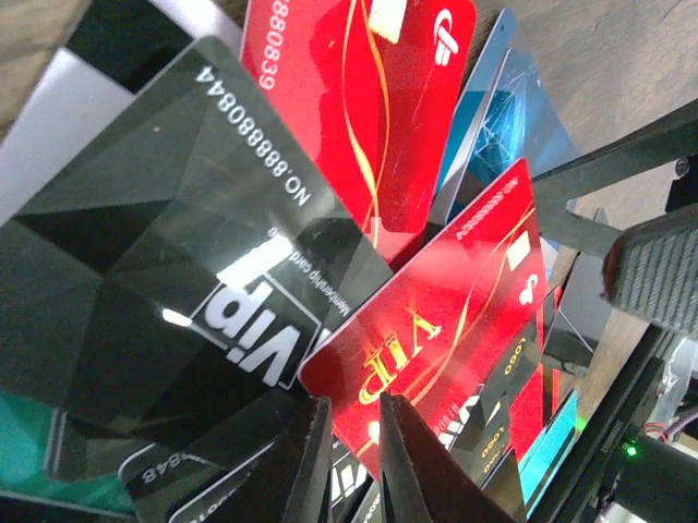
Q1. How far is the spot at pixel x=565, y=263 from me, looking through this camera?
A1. It's about 191mm away.

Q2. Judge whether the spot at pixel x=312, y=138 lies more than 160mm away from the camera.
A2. no

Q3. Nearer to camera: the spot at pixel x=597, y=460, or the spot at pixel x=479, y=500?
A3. That's the spot at pixel x=479, y=500.

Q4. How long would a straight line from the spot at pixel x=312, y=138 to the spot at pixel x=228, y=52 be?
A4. Around 21mm.

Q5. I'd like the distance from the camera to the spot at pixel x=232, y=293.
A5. The camera is 73mm from the spot at pixel x=232, y=293.

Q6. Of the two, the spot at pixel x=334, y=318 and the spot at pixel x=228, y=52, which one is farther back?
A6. That's the spot at pixel x=334, y=318.

